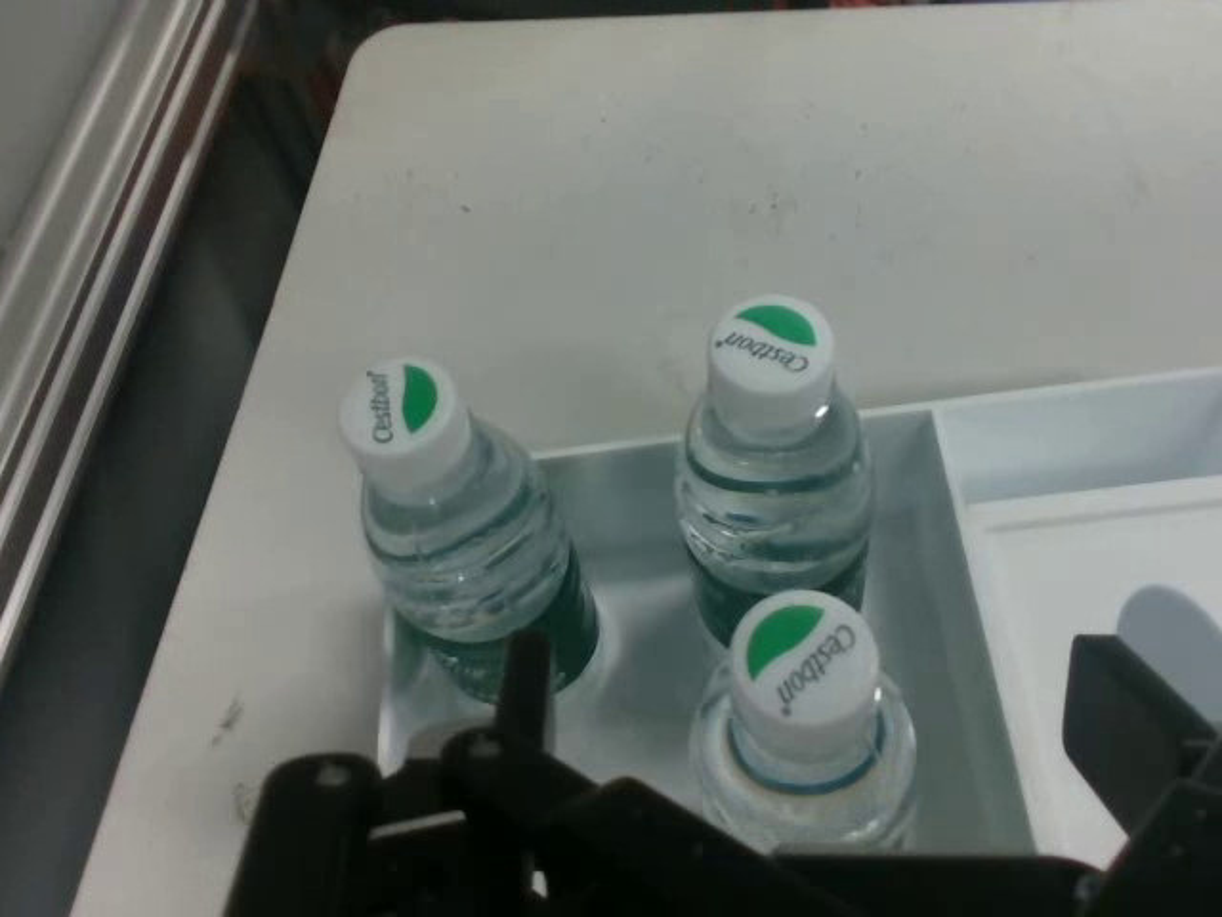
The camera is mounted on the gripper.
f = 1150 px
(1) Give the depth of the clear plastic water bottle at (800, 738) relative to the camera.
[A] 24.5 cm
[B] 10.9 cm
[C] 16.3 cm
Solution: [A] 24.5 cm
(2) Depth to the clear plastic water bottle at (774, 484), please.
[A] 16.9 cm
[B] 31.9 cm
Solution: [B] 31.9 cm
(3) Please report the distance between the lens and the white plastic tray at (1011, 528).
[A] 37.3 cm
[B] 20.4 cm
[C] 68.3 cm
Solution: [A] 37.3 cm
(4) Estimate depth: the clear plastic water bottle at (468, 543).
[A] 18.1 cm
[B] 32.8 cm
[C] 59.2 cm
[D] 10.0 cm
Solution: [B] 32.8 cm
